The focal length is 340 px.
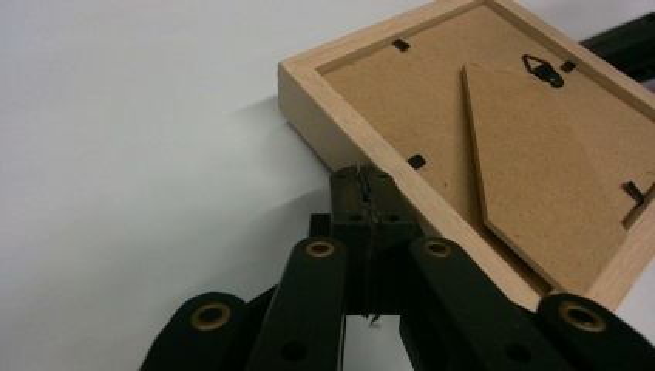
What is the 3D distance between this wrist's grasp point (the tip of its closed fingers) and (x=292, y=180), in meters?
0.03

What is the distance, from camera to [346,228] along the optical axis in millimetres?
72

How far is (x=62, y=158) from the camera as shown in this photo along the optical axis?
0.12 metres

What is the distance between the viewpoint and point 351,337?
10.4 centimetres

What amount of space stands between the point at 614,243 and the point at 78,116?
196 millimetres

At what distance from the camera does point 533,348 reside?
4.6cm

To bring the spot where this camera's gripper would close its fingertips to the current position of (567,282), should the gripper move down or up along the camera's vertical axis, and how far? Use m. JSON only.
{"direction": "down", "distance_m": 0.019}

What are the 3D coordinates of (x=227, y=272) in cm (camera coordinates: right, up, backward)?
(-3.3, -2.9, -11.0)

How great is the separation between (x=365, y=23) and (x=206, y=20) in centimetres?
8.5

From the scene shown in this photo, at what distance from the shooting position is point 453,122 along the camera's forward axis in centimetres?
12.5

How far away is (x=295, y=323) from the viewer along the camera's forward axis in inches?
1.96

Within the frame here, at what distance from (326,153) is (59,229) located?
0.311ft

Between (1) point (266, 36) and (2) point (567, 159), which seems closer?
(2) point (567, 159)

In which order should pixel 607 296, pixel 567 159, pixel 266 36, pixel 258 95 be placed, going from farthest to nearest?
pixel 266 36
pixel 258 95
pixel 567 159
pixel 607 296

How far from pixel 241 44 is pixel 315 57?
2.51 inches

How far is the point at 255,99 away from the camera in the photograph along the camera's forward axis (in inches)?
5.90

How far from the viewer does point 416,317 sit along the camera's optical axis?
0.07m

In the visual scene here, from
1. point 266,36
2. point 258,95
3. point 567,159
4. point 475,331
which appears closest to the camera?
point 475,331

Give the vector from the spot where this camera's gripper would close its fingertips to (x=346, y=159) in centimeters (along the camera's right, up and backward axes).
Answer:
(-0.3, 1.6, 0.2)

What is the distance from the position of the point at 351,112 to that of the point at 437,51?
6.6 centimetres

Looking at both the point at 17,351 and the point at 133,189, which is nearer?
the point at 17,351

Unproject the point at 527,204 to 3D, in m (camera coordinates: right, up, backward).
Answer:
(0.061, -0.006, -0.102)

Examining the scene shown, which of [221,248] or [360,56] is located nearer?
[221,248]

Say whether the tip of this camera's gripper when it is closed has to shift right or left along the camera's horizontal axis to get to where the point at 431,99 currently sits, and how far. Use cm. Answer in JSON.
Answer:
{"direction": "right", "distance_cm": 3.1}

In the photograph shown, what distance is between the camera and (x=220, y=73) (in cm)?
15.6

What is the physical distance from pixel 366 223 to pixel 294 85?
2.58 inches

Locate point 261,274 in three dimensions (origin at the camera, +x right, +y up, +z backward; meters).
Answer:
(-0.022, -0.029, -0.111)
